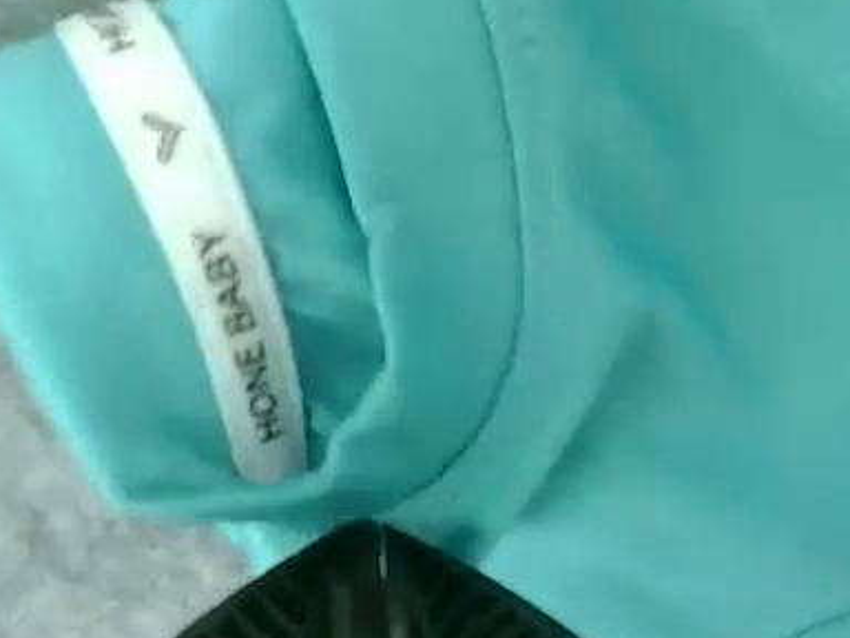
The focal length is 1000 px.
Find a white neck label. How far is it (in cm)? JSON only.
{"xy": [189, 247], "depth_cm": 10.6}
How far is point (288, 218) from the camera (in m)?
0.11
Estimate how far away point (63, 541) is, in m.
0.15
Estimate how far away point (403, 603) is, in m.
0.12
